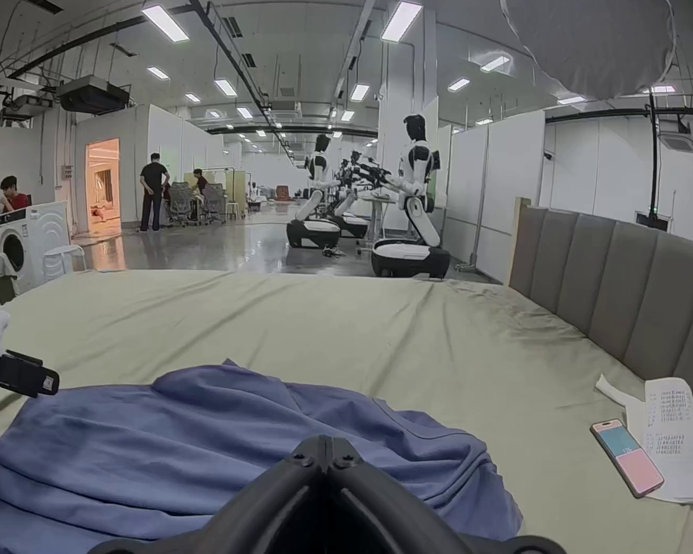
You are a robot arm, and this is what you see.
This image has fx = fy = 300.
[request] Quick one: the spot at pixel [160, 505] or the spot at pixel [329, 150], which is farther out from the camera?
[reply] The spot at pixel [329, 150].
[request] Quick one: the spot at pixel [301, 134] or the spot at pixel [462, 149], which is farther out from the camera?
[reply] The spot at pixel [301, 134].
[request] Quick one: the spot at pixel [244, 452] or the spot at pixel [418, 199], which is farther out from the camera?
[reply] The spot at pixel [418, 199].
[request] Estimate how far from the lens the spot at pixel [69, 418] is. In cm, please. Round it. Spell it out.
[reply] Twenty-five centimetres.
